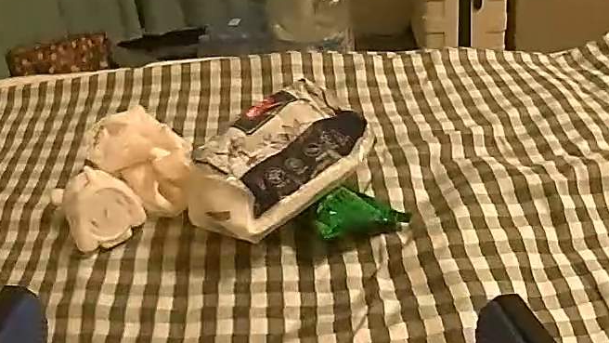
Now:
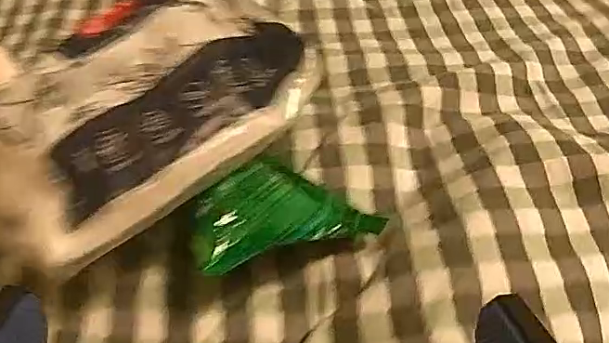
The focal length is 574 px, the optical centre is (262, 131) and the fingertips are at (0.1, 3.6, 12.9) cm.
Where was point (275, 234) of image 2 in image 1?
[355, 220]
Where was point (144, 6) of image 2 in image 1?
[278, 102]
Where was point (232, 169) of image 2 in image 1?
[332, 188]
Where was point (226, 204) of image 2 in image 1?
[330, 205]
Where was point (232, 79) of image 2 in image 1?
[329, 141]
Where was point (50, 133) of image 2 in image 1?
[239, 169]
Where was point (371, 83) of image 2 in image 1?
[398, 142]
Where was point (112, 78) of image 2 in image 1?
[267, 141]
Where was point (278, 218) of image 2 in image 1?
[356, 214]
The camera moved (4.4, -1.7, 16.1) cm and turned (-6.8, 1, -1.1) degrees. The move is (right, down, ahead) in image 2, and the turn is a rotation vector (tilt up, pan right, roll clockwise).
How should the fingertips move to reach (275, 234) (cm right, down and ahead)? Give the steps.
Match in image 1: (355, 220)
Lens distortion: small
Without the rotation = (355, 220) rotated by (6.8, -1, 1.1) degrees = (343, 153)
Parallax in y = 153 - 234 = -81 px
Pixels from centre = 153 - 131 = 22 px
Depth = (focal length · move down - pixels from centre · move ahead) / parallax = (574 · (-1.7) - 22 · 16.1) / (-81) = (-975.8 - 354.2) / (-81) = -1330 / (-81) = 16.4 cm
Right of the camera = (x - centre x) · depth / focal length = (275 - 262) · 16.4 / 574 = 0.4 cm
Down from the camera = (y - centre y) · depth / focal length = (234 - 131) · 16.4 / 574 = 2.9 cm
From the fingertips = (right, down, depth) - fingertips = (0.4, 2.9, 16.4) - (0.1, 3.6, 12.9) = (0.3, -0.7, 3.5) cm
If I closed now, would that point be between the fingertips? no
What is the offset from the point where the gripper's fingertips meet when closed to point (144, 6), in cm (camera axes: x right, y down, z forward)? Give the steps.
Match in image 1: (278, 102)
Lens distortion: small
Without the rotation = (278, 102) rotated by (6.8, -1, 1.1) degrees = (269, 33)
Parallax in x = 269 - 144 = 125 px
Pixels from centre = 269 - 262 = 7 px
Depth = (focal length · move right - pixels from centre · move ahead) / parallax = (574 · 4.4 - 7 · 16.1) / 125 = (2525.6 - 112.7) / 125 = 2412.9 / 125 = 19.3 cm
Right of the camera ≈ -4.1 cm
Down from the camera ≈ -4.4 cm
From the fingertips = (right, down, depth) - fingertips = (-4.1, -4.4, 19.3) - (0.1, 3.6, 12.9) = (-4.2, -8.0, 6.4) cm
If I closed now, would that point be between the fingertips? no
